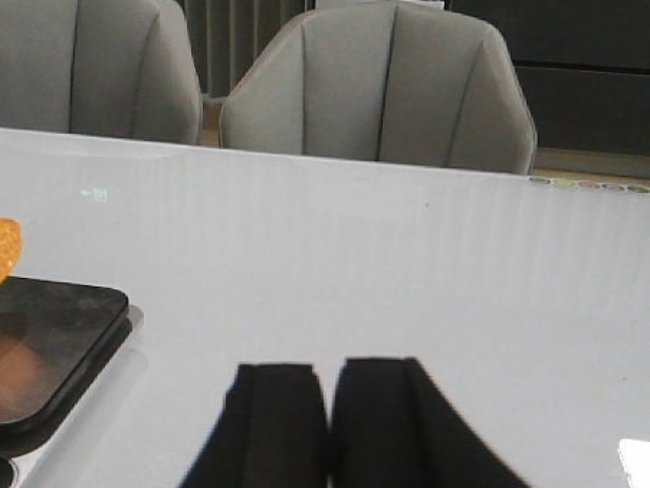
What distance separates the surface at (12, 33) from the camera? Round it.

Looks like 46 in.

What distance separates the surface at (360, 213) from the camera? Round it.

Looks like 29 in.

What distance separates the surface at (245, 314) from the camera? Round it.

Looks like 21 in.

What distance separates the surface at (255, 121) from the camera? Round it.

Looks like 44 in.

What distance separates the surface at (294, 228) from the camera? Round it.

Looks like 27 in.

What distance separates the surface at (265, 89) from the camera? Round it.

Looks like 44 in.

